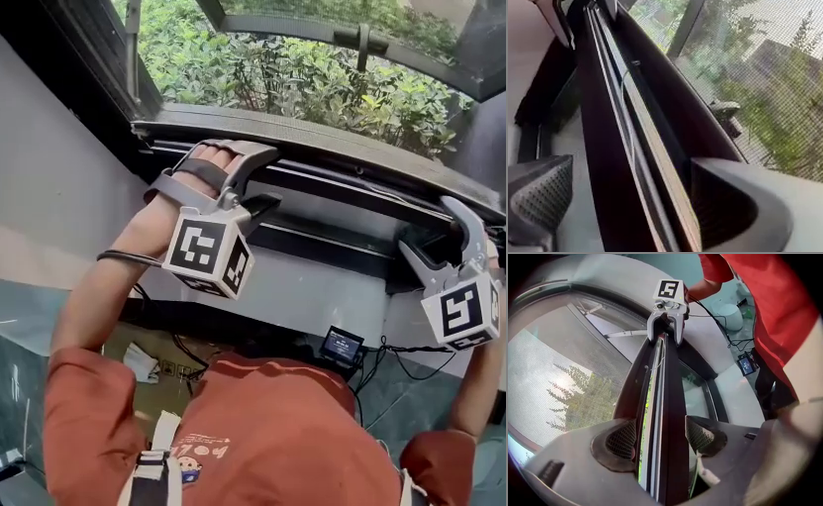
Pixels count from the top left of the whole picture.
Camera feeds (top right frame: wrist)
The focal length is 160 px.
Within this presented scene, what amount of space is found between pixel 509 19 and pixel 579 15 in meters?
0.218

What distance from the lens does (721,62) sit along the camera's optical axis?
0.480 m

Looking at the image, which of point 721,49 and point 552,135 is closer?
point 721,49

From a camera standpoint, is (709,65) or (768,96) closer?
(768,96)

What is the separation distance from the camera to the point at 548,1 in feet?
0.480

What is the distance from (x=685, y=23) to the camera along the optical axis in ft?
1.733

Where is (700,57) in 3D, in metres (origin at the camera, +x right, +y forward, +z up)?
(0.128, 0.541, 0.225)

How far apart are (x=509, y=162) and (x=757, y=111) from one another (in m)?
0.938

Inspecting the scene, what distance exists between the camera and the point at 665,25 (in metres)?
0.524

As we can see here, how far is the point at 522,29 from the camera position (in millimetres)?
315

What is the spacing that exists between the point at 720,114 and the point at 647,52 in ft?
1.282

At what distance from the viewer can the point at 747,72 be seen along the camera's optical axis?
1.378 feet

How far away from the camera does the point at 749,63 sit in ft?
1.342

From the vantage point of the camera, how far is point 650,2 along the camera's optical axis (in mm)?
429

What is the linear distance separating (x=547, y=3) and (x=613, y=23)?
0.105 metres

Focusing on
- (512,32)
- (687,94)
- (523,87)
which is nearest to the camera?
(687,94)

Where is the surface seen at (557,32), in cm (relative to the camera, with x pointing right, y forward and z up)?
(-15.5, 17.9, 12.9)

